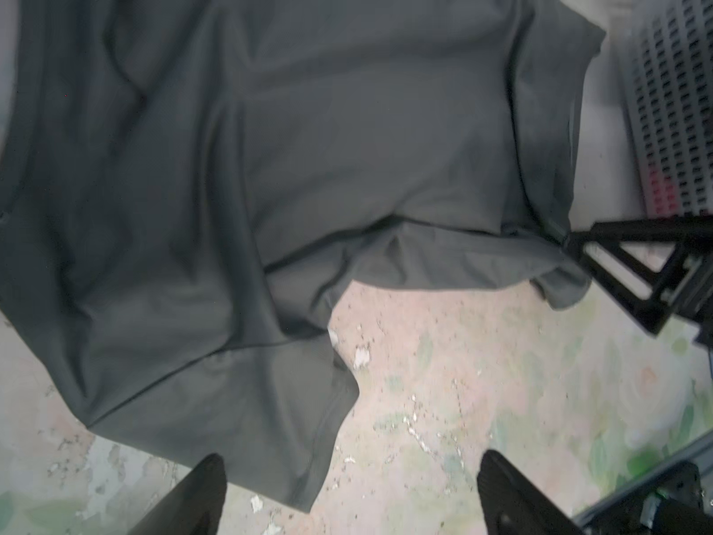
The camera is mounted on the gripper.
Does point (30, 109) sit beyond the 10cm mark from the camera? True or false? True.
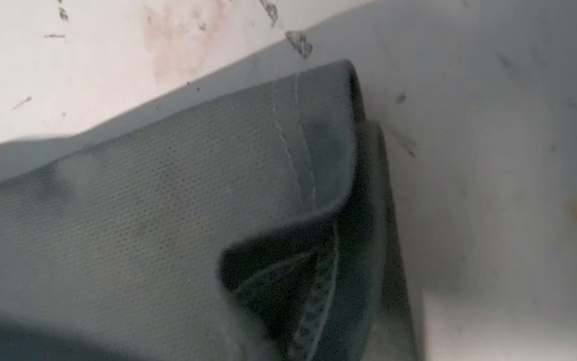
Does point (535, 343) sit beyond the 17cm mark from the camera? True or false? False.
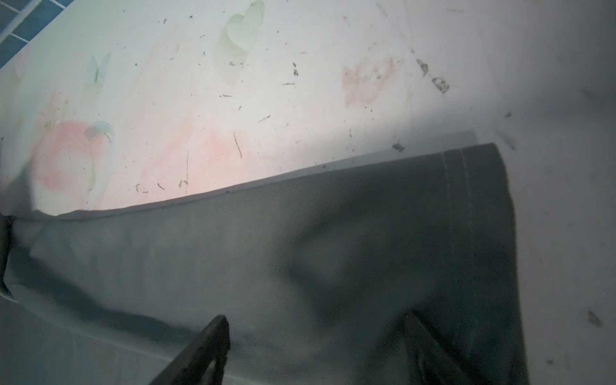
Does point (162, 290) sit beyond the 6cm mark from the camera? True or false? True.
